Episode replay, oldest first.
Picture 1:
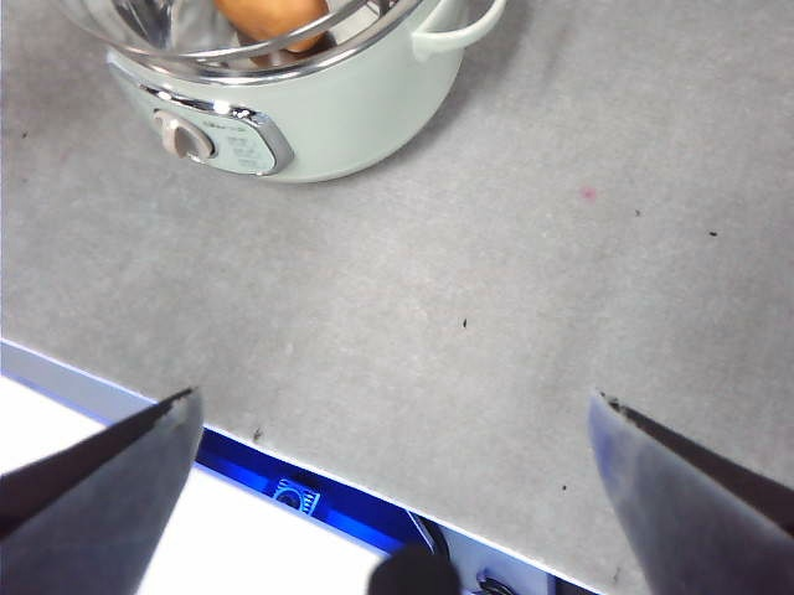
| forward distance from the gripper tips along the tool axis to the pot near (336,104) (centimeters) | 23.3 |
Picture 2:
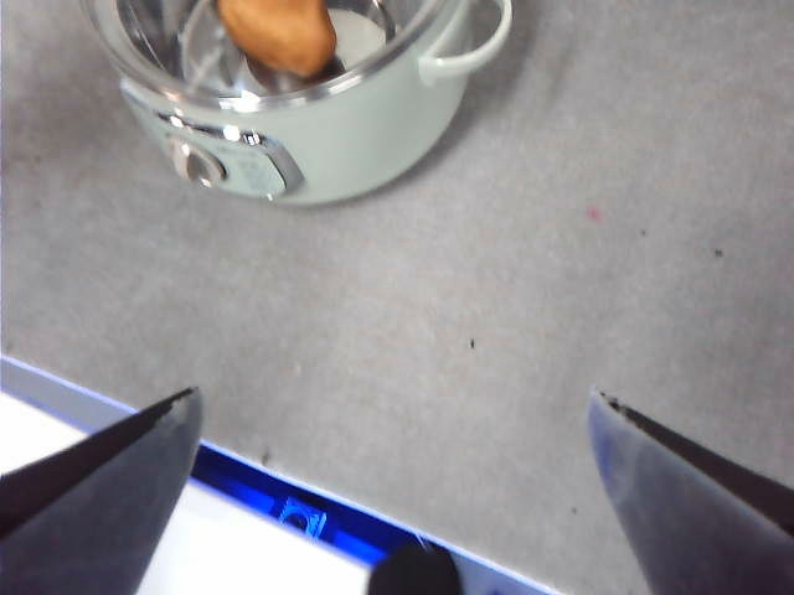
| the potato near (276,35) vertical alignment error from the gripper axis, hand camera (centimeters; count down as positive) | -9.8 |
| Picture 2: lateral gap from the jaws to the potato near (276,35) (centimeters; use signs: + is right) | -8.3 |
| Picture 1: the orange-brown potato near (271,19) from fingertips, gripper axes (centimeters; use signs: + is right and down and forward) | -8.6, -10.7, +28.2 |
